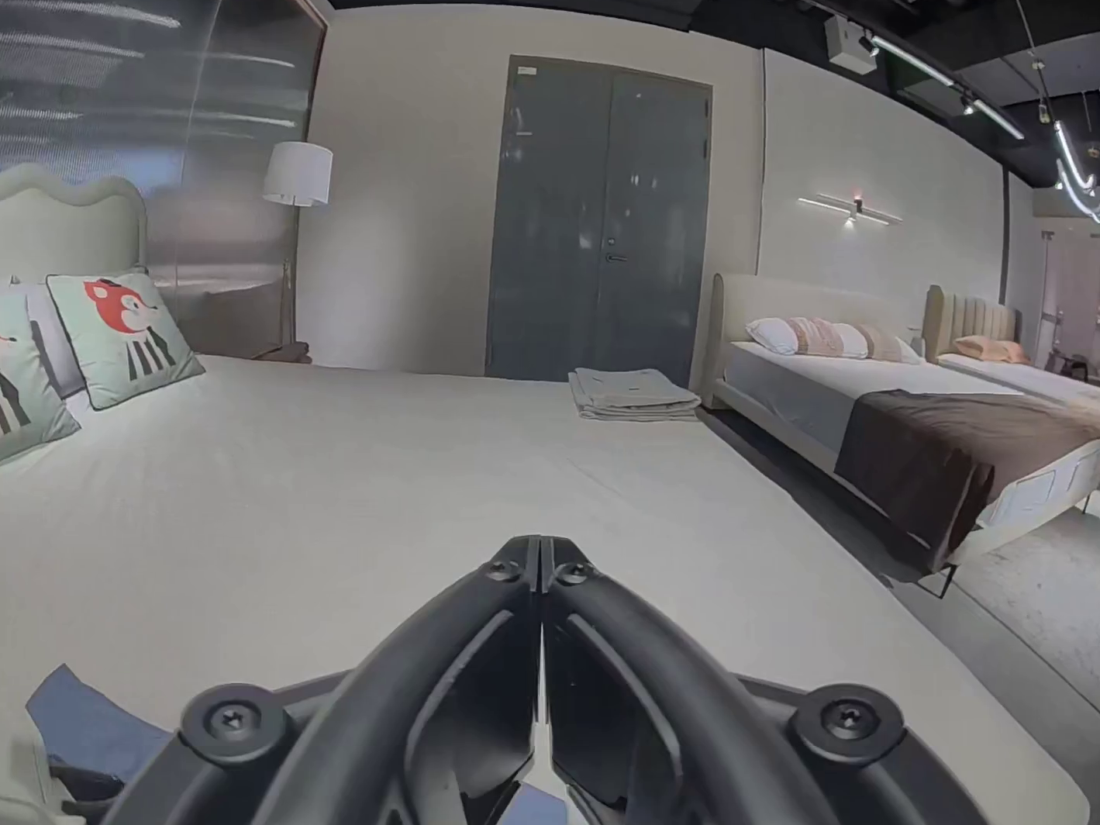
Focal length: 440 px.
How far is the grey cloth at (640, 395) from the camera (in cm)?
112.7
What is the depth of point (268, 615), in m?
0.324
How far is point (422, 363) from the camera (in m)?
2.866
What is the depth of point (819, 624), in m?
0.367
